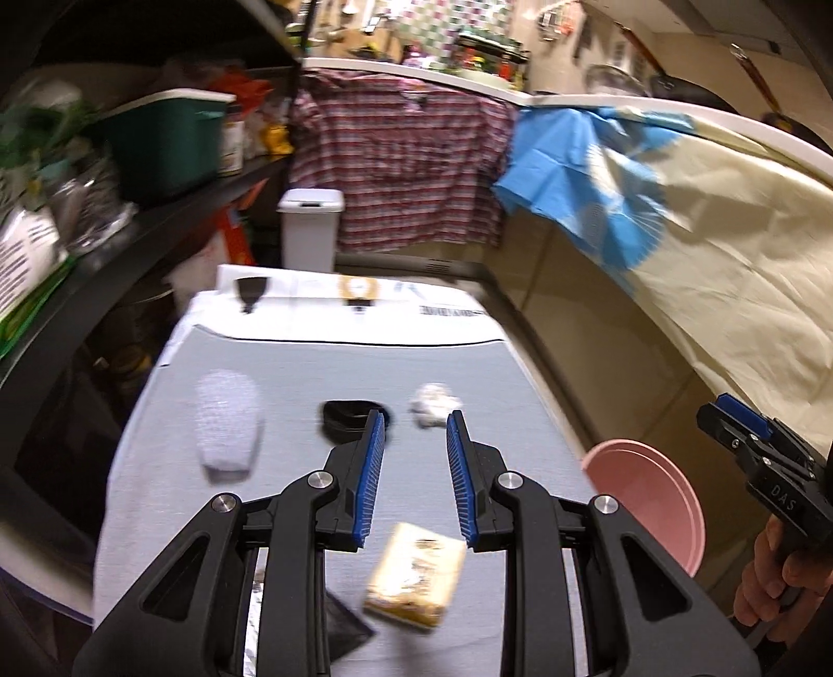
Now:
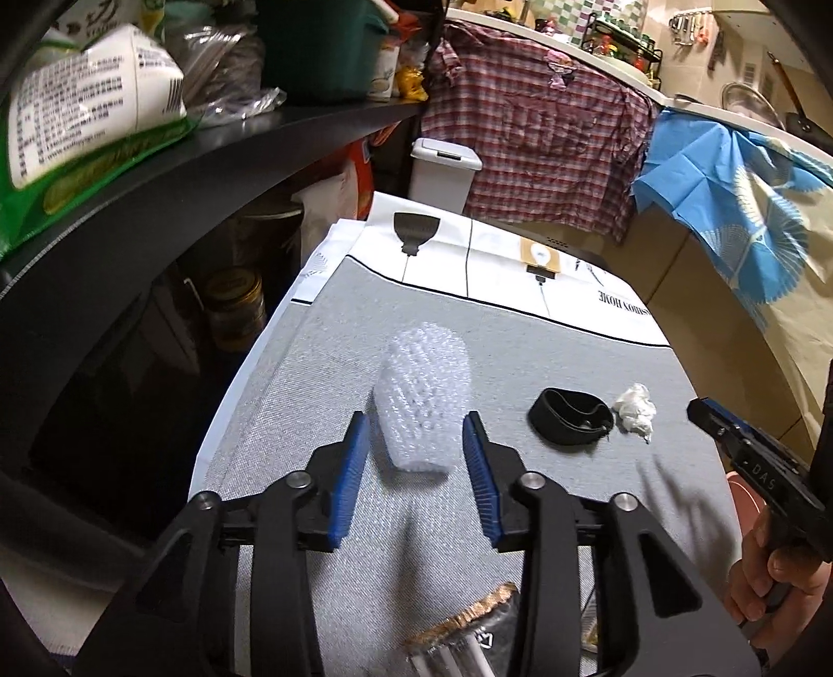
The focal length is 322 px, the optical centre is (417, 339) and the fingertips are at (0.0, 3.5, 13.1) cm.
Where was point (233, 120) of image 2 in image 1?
[99, 243]
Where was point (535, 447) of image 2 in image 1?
[324, 448]
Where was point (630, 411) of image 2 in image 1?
[420, 408]
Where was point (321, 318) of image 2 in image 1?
[173, 376]
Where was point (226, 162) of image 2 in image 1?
[102, 278]
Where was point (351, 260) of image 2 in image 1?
[196, 328]
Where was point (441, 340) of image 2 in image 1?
[225, 380]
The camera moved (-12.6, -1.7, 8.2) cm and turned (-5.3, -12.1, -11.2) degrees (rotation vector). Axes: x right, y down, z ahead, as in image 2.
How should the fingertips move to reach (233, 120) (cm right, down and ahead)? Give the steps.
In image 1: (99, 243)
Lens distortion: too large to triangulate
Depth by eye ~ 16.5 cm
Right of the camera ~ -13.5 cm
Down from the camera ~ -16.1 cm
From the fingertips = (right, down, depth) - fingertips = (-13.5, -16.1, 16.5) - (0.0, 3.5, 13.1) = (-13.5, -19.6, 3.4) cm
Would closing now pinch that exact spot? no
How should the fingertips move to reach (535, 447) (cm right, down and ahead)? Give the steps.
In image 1: (324, 448)
Lens distortion: too large to triangulate
Depth by eye ~ 21.3 cm
Right of the camera ~ 8.6 cm
Down from the camera ~ 7.8 cm
From the fingertips = (right, down, depth) - fingertips = (8.6, 7.8, 21.3) - (0.0, 3.5, 13.1) = (8.6, 4.3, 8.2) cm
Would closing now pinch that exact spot? no
